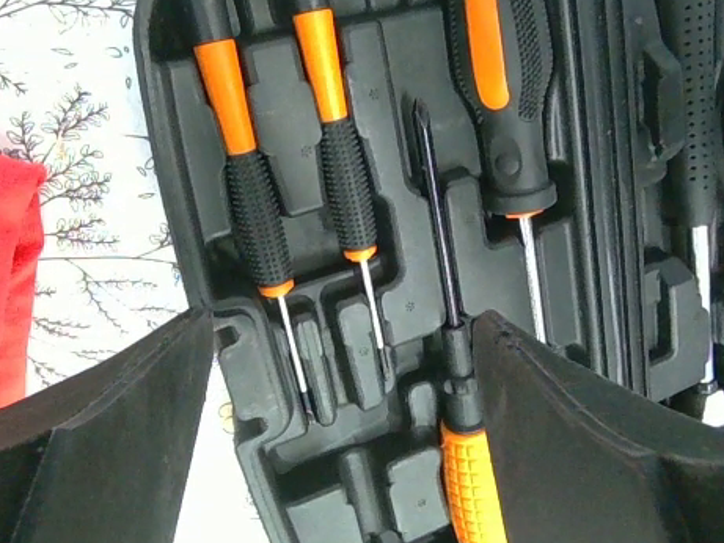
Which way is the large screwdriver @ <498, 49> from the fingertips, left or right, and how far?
For the large screwdriver @ <498, 49>: 4.8 centimetres to the right.

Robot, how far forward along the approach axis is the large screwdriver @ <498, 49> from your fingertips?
Close to 8.5 centimetres.

